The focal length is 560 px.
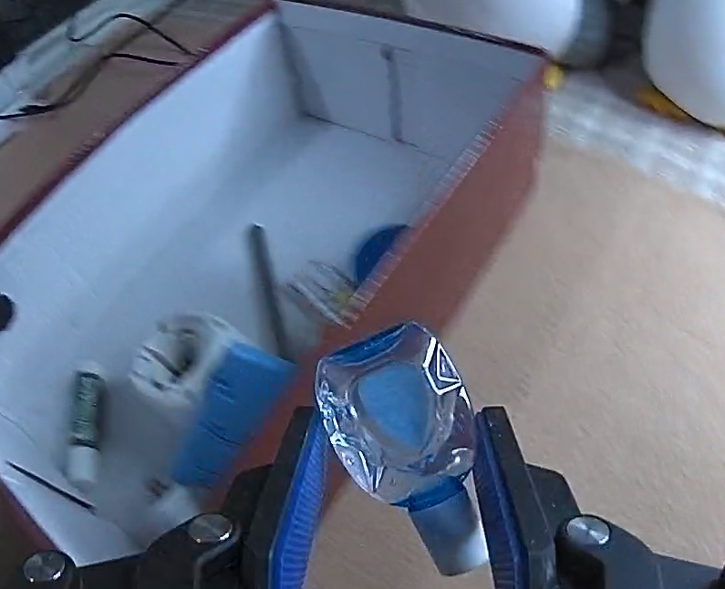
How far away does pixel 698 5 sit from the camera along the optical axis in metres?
0.294

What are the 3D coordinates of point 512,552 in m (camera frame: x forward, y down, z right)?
(0.077, 0.039, 0.022)

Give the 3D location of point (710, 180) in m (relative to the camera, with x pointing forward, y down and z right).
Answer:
(0.333, -0.078, 0.242)

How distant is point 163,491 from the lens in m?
0.262

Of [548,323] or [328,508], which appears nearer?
[328,508]

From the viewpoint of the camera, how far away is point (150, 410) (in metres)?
0.290

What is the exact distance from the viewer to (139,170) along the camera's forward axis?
1.013ft

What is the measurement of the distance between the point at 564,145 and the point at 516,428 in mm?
211

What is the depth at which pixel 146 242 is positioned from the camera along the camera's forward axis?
0.341 m

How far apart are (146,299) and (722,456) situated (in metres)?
0.339

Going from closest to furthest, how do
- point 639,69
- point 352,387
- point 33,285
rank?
point 352,387
point 33,285
point 639,69

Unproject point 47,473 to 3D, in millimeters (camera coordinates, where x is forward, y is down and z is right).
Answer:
(245, 91, -161)

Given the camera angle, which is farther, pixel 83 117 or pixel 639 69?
pixel 83 117

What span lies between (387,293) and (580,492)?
0.443 ft

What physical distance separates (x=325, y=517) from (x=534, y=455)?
10.3 centimetres

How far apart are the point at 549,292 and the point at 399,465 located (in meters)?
0.216

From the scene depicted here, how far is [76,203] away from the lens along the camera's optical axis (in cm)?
27.9

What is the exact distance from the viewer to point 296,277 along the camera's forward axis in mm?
316

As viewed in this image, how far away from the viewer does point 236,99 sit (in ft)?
1.153

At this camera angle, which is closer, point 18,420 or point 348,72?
point 18,420

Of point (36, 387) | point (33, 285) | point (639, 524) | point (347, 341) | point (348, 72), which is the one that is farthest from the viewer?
point (348, 72)

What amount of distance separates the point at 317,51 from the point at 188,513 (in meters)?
0.294

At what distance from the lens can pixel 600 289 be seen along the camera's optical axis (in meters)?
0.297
